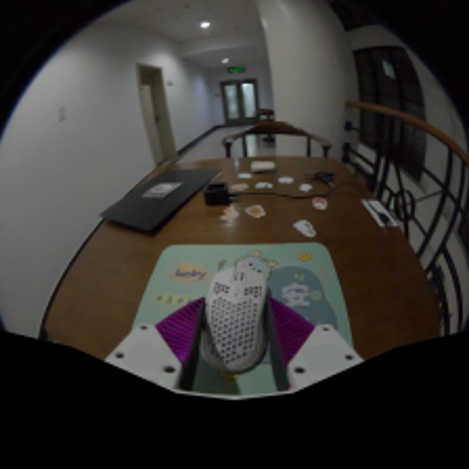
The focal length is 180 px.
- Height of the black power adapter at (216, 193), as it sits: 3.0 centimeters
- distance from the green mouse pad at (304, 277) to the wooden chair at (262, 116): 490.1 centimeters
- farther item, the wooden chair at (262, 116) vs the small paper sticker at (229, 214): The wooden chair
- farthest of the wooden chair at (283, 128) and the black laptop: The wooden chair
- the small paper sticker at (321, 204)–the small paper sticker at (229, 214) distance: 19.5 centimeters
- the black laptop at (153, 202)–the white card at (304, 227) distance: 34.0 centimeters
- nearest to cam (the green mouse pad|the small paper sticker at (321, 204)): The green mouse pad
